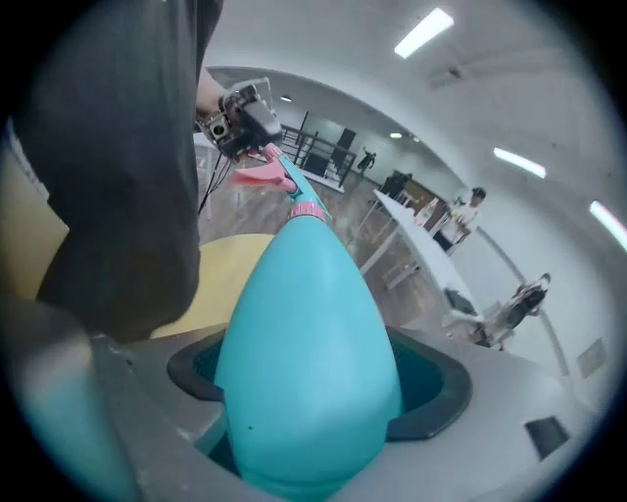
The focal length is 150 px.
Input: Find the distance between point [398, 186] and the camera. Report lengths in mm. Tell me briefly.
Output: Estimated at 3751 mm.
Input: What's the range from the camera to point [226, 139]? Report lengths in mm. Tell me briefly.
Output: 208 mm.
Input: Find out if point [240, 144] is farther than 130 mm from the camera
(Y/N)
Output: Y
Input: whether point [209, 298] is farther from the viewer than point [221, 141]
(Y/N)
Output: Y
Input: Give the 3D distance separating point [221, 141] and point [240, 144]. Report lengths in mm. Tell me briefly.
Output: roughly 37 mm
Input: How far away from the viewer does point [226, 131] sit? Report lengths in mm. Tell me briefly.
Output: About 199 mm.
